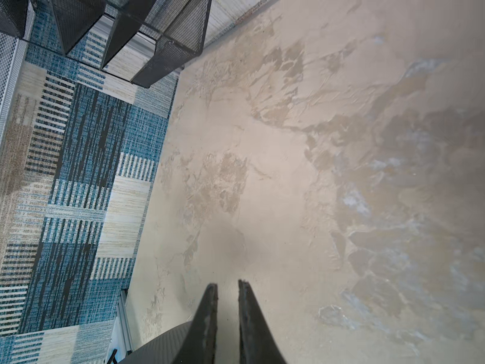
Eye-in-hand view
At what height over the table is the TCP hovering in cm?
11.9 cm
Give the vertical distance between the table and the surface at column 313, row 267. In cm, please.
0.0 cm
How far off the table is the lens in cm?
18.2 cm
